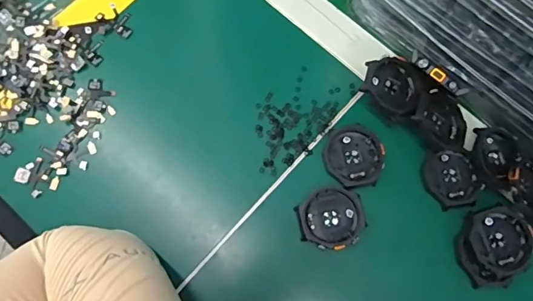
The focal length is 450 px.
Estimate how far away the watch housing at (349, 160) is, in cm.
37.4
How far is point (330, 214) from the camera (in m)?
0.35
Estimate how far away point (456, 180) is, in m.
0.37
